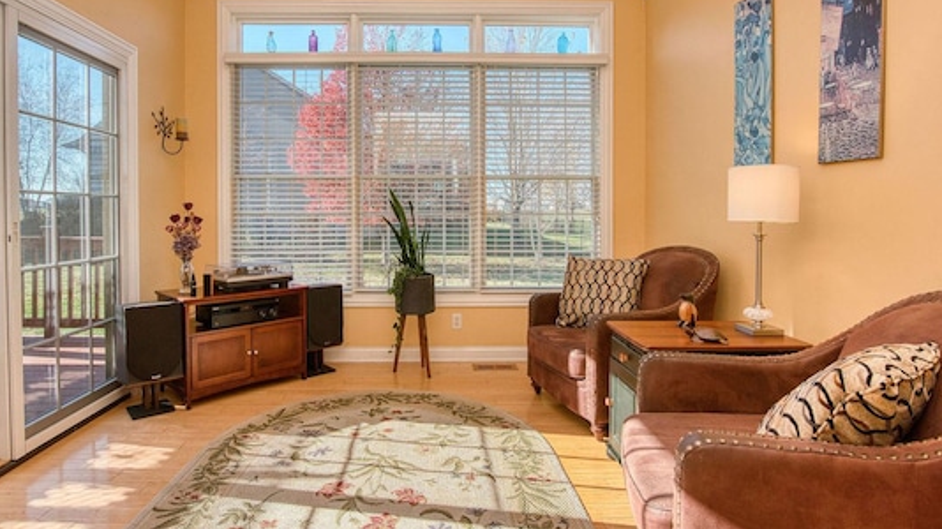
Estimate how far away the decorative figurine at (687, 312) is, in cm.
242.2
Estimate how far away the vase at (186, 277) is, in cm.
334.0
